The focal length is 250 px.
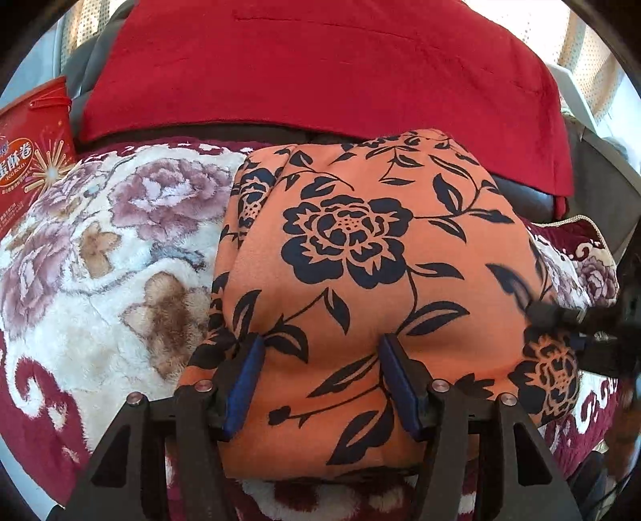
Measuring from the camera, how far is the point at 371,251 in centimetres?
11.9

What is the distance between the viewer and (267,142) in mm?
358

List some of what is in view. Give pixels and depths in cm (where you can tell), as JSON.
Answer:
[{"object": "red cushion", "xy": [320, 67], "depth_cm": 29.2}, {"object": "plush flowered blanket", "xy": [100, 248]}]

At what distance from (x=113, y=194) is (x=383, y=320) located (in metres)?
0.263

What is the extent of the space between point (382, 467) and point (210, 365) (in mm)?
83

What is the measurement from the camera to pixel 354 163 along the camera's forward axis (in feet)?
0.542

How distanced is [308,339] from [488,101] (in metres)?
0.585

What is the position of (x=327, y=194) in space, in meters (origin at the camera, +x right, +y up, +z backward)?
(0.005, 0.047, -0.143)

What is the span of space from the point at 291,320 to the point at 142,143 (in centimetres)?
38.7

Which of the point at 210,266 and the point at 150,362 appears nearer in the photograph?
the point at 150,362

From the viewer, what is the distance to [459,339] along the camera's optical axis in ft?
0.318

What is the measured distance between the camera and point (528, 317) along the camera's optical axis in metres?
0.097

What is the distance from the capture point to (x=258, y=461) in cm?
7.4

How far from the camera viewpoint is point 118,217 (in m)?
0.161

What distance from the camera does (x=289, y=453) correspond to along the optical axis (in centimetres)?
7.6

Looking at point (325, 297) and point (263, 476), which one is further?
point (325, 297)

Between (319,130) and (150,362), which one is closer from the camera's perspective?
(150,362)

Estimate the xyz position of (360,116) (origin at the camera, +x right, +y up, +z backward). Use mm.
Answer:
(68, 262, -348)
